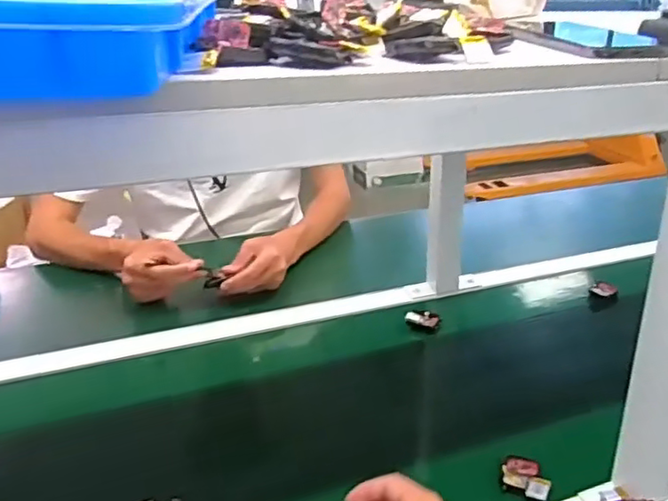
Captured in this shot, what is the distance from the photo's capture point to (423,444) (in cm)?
111.0

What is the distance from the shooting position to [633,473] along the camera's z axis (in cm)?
56.8

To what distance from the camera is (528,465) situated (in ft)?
2.005

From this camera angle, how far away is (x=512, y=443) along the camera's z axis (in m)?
1.030

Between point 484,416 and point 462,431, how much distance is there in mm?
52

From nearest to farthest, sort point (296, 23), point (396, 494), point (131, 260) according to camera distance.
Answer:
point (296, 23) < point (396, 494) < point (131, 260)

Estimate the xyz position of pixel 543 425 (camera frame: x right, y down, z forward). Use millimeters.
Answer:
(346, 284, 998)

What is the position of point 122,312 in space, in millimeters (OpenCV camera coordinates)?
(-306, 89, 972)

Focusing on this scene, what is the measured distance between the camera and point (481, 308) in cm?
100.3

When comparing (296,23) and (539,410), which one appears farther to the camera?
(539,410)

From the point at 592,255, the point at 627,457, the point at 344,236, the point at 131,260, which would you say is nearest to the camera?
the point at 627,457

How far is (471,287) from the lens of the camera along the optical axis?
0.941m

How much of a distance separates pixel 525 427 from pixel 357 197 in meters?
2.052

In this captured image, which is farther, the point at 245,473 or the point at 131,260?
the point at 245,473

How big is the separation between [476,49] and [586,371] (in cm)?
68.0

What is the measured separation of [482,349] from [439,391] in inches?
4.63

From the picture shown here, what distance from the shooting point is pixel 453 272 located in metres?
0.916

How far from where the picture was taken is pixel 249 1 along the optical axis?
1.440 ft

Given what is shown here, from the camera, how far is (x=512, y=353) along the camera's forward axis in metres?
0.997

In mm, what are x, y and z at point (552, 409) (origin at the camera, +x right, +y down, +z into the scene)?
(356, 254, 979)

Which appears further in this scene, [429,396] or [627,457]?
[429,396]

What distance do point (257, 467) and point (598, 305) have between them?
76.3cm

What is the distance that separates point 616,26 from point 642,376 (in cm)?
32.3
